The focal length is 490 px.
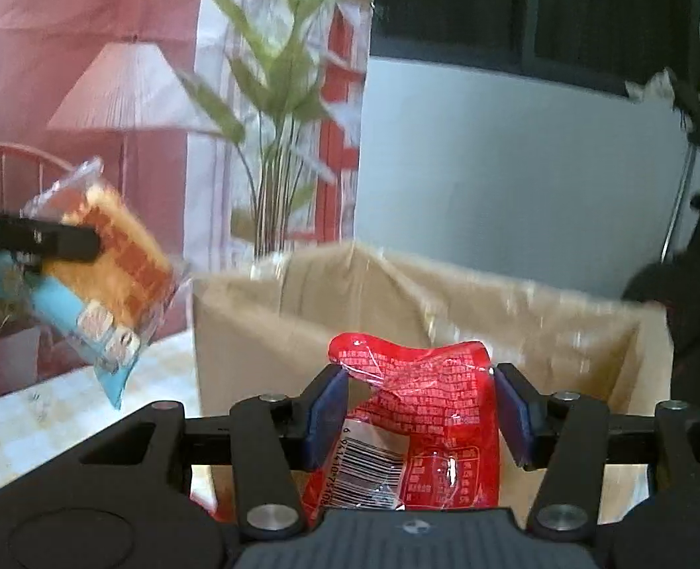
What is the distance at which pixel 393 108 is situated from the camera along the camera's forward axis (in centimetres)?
118.2

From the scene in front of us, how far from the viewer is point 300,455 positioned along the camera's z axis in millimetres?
95

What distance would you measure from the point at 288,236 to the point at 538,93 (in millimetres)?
840

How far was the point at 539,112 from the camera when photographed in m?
1.247

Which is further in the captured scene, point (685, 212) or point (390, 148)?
point (685, 212)

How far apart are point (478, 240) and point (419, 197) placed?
8.40 inches

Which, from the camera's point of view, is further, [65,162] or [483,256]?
[483,256]

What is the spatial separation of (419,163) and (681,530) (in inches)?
49.17

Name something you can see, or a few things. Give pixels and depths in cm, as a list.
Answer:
- red snack packet (422, 413): 12.5 cm
- open paper bag (422, 294): 43.5 cm

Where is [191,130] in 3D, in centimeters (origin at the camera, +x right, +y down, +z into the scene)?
(-23.8, -22.1, 68.1)

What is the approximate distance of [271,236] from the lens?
2.823ft

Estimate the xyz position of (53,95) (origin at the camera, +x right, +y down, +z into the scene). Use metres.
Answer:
(-0.381, -0.226, 0.509)

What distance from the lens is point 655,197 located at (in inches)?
53.65

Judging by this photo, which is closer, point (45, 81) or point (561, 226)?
point (45, 81)

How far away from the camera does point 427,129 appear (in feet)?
3.983

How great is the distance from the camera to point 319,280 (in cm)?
43.1

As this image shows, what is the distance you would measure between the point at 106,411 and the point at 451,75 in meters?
1.095

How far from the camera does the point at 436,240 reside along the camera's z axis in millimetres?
1316
